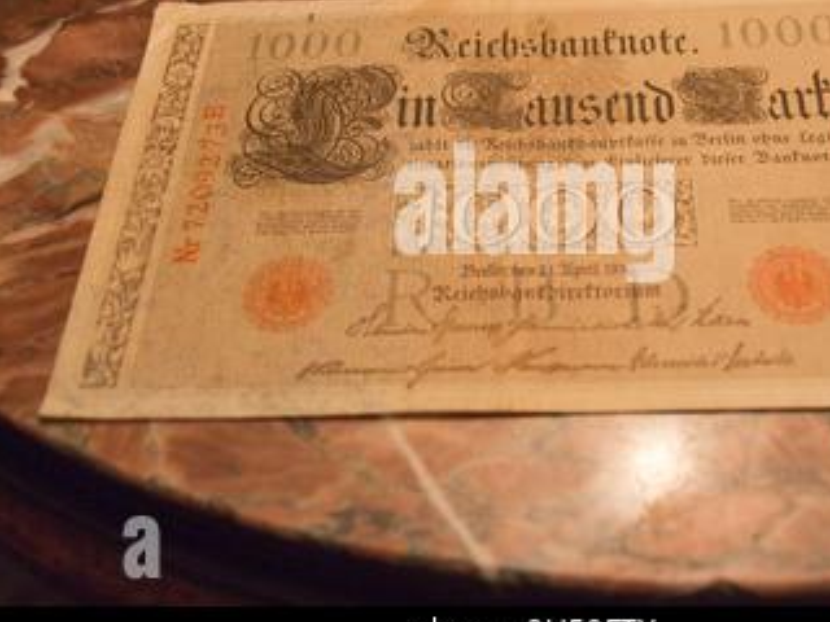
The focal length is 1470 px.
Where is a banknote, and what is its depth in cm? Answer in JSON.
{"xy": [548, 208], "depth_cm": 30.4}
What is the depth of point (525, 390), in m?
0.281
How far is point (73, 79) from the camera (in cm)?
33.5
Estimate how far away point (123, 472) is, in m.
0.273
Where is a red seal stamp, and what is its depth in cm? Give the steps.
Position in the image: (286, 294)
Endpoints: (247, 312), (330, 276)
Size in the image = sqrt((330 - 247)^2 + (312 - 276)^2) = 90 px
Real size: about 1.8 cm
Distance = focal length * real size / size in the image = 1470 * 1.8 / 90 = 29.4 cm
